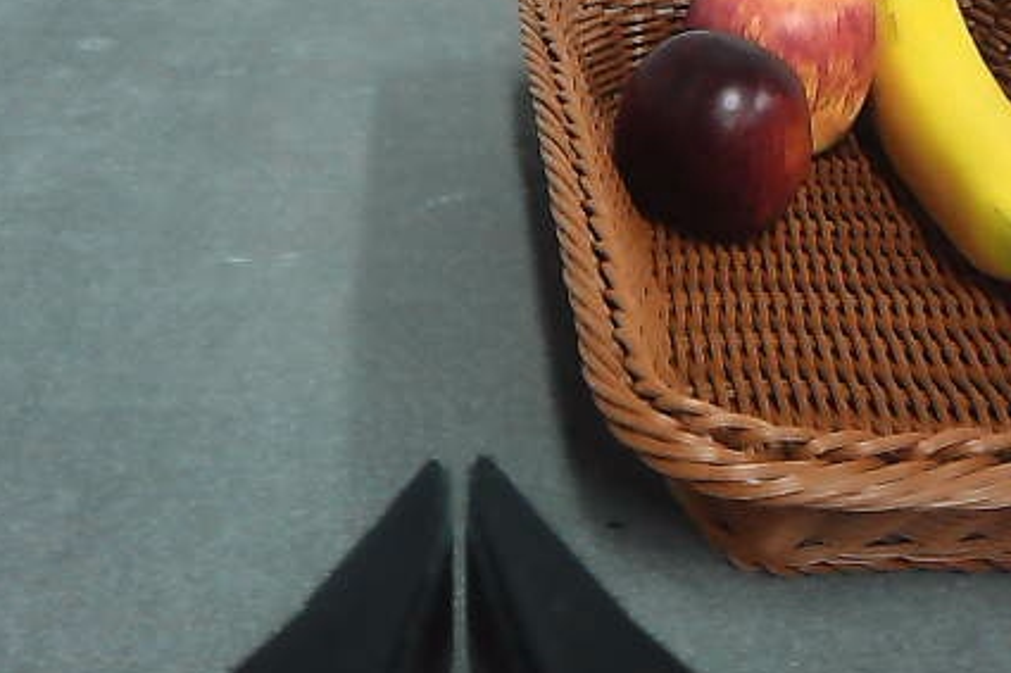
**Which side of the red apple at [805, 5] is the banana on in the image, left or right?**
Right.

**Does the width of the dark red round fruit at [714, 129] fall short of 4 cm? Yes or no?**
No.

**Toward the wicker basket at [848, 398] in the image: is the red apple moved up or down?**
Down.

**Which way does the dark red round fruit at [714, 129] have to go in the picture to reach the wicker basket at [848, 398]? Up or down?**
Down.

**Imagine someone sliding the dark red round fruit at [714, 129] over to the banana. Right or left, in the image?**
Right.

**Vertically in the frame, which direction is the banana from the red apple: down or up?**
Down.

